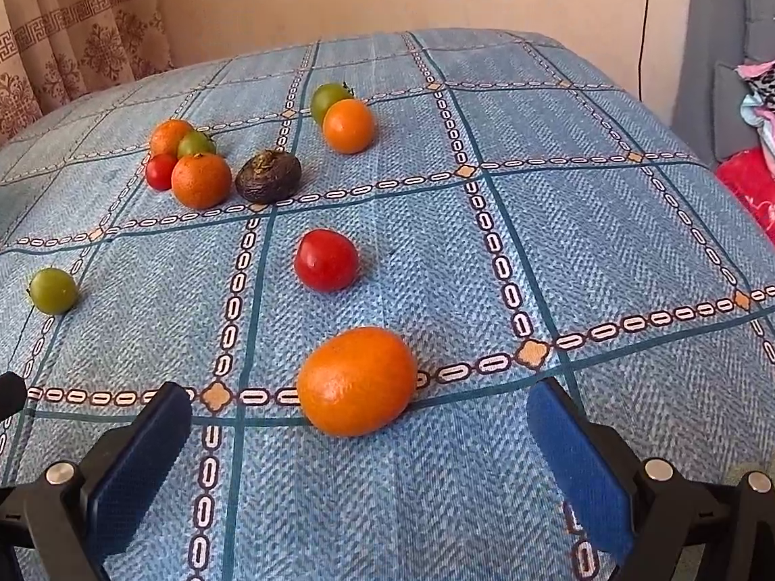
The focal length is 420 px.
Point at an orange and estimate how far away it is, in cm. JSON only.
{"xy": [357, 382], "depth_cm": 12.7}
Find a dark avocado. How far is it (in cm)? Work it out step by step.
Position in the image: (269, 175)
Opposite edges: (268, 149), (268, 205)
Span in the image = 205 − 149 = 56 px
Real span ≈ 3.4 cm
Depth = focal length × real span / span in the image = 420 × 3.4 / 56 = 25.5 cm
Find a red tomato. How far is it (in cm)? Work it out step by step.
Position in the image: (326, 260)
Opposite edges: (296, 249), (358, 274)
Span in the image = √((358 − 296)² + (274 − 249)²) = 67 px
Real span ≈ 3.0 cm
Depth = focal length × real span / span in the image = 420 × 3.0 / 67 = 18.8 cm
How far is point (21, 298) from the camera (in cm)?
21.4
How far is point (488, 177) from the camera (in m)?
0.230
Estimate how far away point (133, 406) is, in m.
0.156
